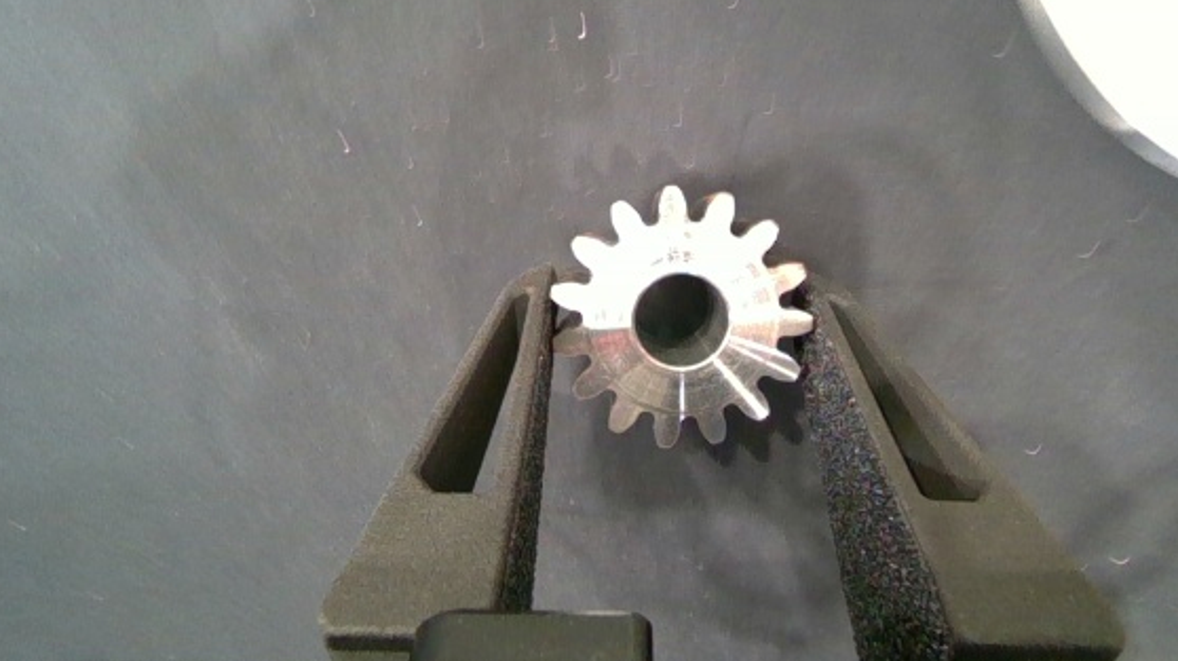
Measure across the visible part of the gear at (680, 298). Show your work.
Actual size ≈ 3.9 cm
Edges: (671, 186), (691, 417)
Size in pixels = √((691 − 671)² + (417 − 186)²) = 232 px
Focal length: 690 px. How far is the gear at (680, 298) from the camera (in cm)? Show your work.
Distance = focal length × actual size / size in pixels = 690 × 3.9 / 232 = 11.6 cm
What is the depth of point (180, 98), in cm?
14.7
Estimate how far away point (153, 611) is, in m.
0.161
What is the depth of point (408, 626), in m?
0.063
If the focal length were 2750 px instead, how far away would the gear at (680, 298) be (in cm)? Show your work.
Distance = focal length × actual size / size in pixels = 2750 × 3.9 / 232 = 46.2 cm
